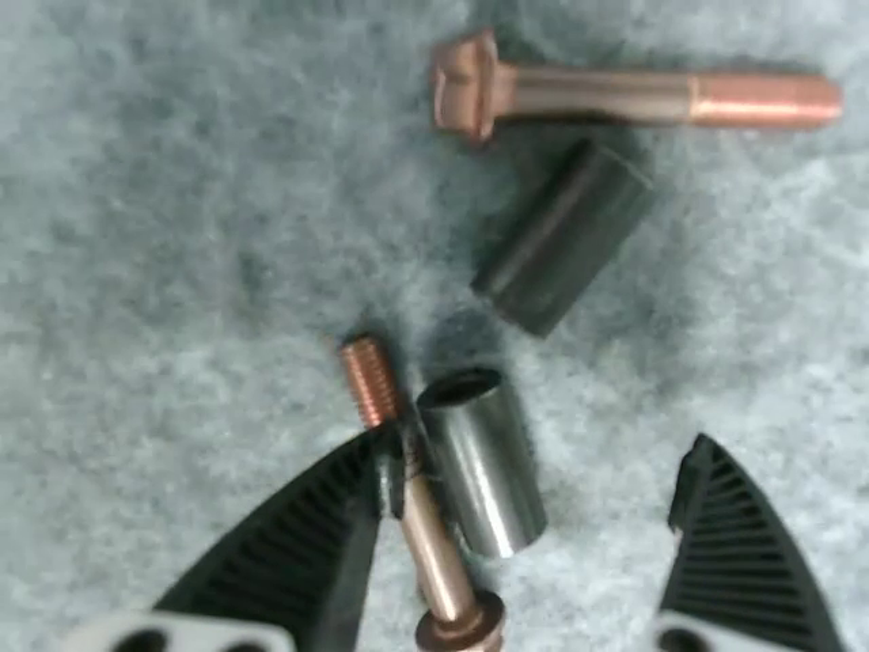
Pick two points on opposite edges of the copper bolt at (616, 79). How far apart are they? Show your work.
True size ≈ 6.0 cm
Endpoints: (435, 87), (768, 74)
Apparent size = √((768 − 435)² + (87 − 74)²) = 333 px
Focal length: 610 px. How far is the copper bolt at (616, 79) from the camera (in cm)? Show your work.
Distance = focal length × true size ÷ apparent size = 610 × 6.0 ÷ 333 = 11.0 cm
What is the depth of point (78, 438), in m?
0.125
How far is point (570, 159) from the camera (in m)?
0.108
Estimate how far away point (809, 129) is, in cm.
11.6
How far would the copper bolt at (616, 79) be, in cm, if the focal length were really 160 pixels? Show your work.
Distance = focal length × true size ÷ apparent size = 160 × 6.0 ÷ 333 = 2.9 cm
